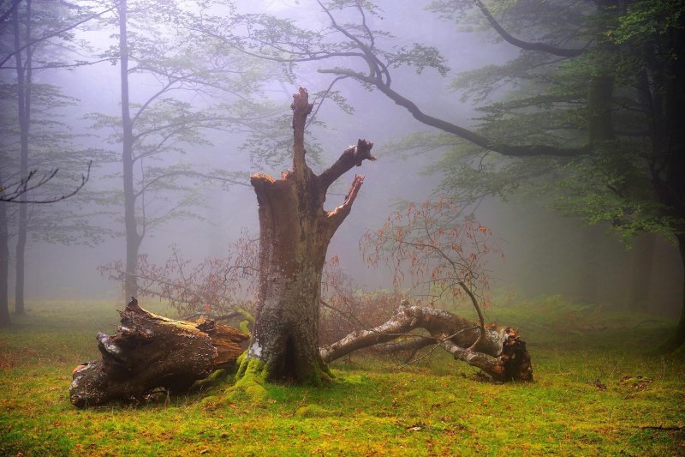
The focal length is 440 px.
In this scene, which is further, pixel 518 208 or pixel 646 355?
pixel 518 208

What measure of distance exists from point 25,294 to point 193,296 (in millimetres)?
31934

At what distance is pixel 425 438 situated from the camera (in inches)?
180

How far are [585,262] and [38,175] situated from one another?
2568cm

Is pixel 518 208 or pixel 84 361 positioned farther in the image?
pixel 518 208

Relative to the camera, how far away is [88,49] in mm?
18172

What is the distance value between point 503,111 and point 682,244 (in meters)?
5.47

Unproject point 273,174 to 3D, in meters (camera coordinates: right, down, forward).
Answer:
(-6.79, -5.31, 43.16)

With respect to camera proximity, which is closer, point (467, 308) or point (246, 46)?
point (467, 308)

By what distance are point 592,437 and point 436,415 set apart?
5.52 ft

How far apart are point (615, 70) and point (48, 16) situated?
57.1 ft

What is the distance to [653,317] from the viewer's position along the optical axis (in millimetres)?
15148

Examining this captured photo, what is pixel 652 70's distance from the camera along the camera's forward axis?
9875mm

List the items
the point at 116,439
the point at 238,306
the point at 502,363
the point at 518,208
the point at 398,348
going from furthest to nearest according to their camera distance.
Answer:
the point at 518,208, the point at 238,306, the point at 398,348, the point at 502,363, the point at 116,439

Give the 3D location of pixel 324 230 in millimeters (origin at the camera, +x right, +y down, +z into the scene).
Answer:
(-277, 27, 6922)

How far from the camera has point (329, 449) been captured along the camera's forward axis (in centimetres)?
413

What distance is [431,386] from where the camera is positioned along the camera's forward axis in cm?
667

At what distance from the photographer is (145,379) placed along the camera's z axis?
6012 millimetres

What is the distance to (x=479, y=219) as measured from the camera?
122ft

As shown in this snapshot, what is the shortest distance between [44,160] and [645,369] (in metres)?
20.3

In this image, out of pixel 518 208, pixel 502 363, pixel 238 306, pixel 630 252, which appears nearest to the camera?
pixel 502 363

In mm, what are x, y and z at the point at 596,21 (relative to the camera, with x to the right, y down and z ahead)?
(5530, -4495, 9547)

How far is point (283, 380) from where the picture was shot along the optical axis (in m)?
6.29
